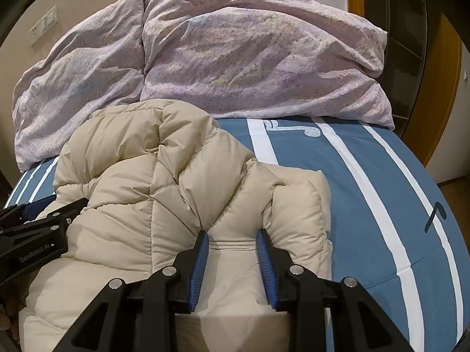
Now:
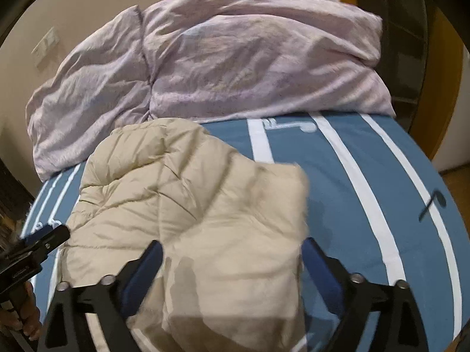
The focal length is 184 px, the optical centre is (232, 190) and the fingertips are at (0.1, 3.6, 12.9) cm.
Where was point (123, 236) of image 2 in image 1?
[99, 246]
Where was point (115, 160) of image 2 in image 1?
[94, 150]
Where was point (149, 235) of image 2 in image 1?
[136, 250]
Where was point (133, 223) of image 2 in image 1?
[113, 231]
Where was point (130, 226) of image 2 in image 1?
[109, 236]
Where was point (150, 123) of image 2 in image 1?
[140, 105]
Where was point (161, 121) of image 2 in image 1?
[155, 103]
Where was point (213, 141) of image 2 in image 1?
[224, 136]
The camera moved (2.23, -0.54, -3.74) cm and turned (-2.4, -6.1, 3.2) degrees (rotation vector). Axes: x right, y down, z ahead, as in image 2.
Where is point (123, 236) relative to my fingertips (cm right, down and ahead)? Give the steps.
Match in image 1: (99, 246)
Lens distortion: too large to triangulate
Estimated depth ≈ 13.5 cm
Right of the camera ≈ -9.5 cm
Down from the camera ≈ 3.9 cm
Offset = (right, down, depth) - fingertips = (-9.5, 3.9, 13.5) - (0.1, 3.6, 12.9) = (-9.6, 0.3, 0.6) cm
Between the fingers? no
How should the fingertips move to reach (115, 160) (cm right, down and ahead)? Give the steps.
Match in image 1: (94, 150)
Lens distortion: too large to triangulate
Estimated depth ≈ 17.5 cm
Right of the camera ≈ -13.4 cm
Down from the camera ≈ -3.5 cm
Offset = (right, down, depth) - fingertips = (-13.4, -3.5, 17.5) - (0.1, 3.6, 12.9) = (-13.5, -7.1, 4.6) cm
Between the fingers? no
